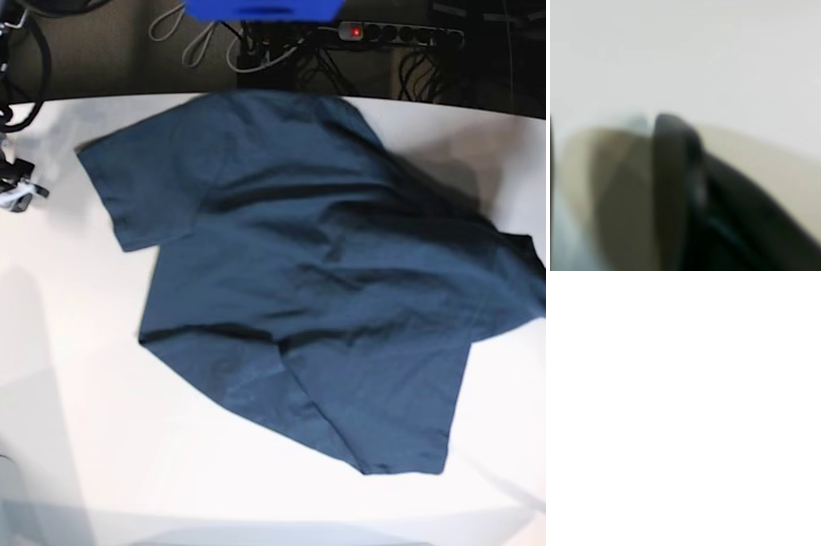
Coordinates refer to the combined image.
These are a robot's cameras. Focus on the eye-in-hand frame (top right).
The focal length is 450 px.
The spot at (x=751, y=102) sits 117 millimetres from the camera.
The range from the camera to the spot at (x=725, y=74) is 117 millimetres.
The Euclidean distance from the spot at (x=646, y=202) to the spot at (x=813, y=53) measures 55 millimetres.
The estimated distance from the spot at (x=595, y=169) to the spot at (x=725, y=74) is 41 millimetres.
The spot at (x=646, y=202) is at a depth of 120 millimetres.
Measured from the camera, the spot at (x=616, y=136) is 118 millimetres away.
